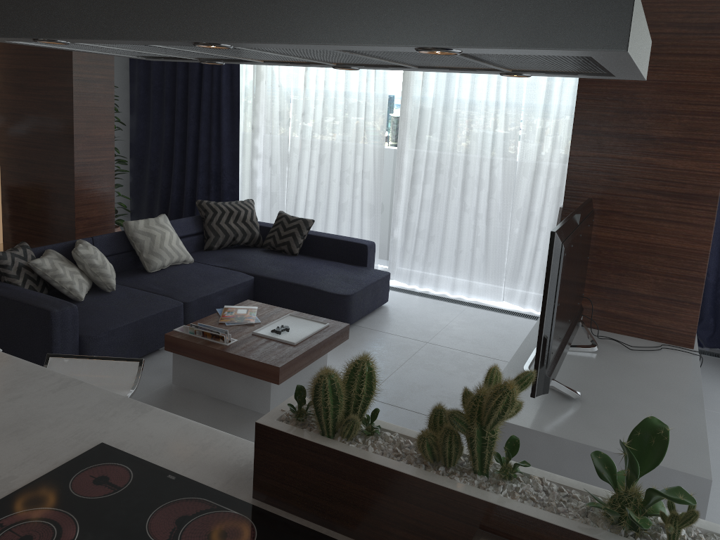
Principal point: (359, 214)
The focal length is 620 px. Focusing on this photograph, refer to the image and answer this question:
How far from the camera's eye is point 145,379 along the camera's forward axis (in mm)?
3775

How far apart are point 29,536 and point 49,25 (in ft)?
3.60

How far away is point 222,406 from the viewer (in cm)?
351

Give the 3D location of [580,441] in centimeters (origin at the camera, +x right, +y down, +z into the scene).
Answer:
(85, 88, 240)

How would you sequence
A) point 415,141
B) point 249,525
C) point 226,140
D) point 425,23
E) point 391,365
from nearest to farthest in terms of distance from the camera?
point 425,23, point 249,525, point 391,365, point 415,141, point 226,140

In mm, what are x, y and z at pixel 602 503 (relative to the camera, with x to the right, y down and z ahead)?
(451, 537, 1153)

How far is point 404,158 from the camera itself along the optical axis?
5910 mm

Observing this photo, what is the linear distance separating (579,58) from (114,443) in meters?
1.60

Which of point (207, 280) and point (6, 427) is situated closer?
point (6, 427)

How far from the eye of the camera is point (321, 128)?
6.29 meters

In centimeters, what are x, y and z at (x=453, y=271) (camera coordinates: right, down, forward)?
(87, 54, 583)

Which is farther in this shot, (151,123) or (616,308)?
(151,123)

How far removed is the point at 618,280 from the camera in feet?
11.8

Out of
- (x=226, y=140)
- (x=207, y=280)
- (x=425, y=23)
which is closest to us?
(x=425, y=23)

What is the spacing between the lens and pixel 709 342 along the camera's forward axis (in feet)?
16.1

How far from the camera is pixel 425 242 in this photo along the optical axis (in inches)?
235

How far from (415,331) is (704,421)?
2466 mm

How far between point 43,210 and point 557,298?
5.04m

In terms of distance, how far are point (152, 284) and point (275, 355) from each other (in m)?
1.63

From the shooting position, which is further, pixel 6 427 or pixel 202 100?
pixel 202 100

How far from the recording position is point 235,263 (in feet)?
17.4

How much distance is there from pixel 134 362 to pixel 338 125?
419cm

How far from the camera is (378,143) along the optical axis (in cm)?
608
